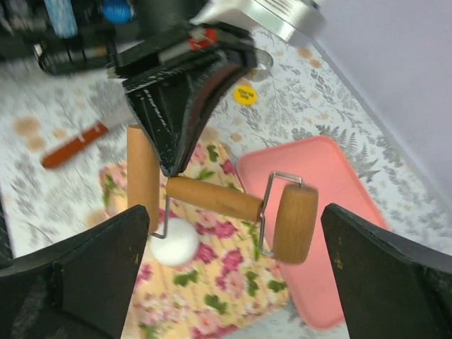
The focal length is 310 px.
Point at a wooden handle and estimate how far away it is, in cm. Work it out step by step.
Location: (60, 155)
Edges: (43, 166), (105, 126)
Span in pixels = sqrt((105 - 43)^2 + (166 - 126)^2) = 74 px
Actual span ≈ 11.3 cm
Distance from the camera = focal length * actual span / span in pixels = 310 * 11.3 / 74 = 47.3 cm
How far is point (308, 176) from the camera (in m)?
0.57
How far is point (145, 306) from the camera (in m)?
0.41
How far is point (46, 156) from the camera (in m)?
0.47
